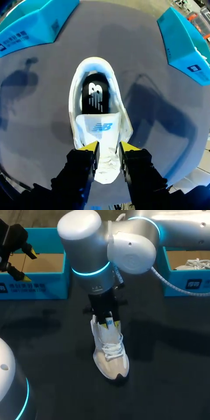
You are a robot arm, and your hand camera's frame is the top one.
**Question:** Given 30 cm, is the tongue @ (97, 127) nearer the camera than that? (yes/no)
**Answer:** Yes

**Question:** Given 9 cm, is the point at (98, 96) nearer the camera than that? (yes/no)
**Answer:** No

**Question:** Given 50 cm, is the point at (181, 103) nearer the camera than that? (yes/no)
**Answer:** Yes

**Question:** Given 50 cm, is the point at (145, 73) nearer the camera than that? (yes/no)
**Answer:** Yes

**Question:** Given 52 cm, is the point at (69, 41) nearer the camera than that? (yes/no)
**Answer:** Yes

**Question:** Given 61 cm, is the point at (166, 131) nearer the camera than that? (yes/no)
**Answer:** Yes

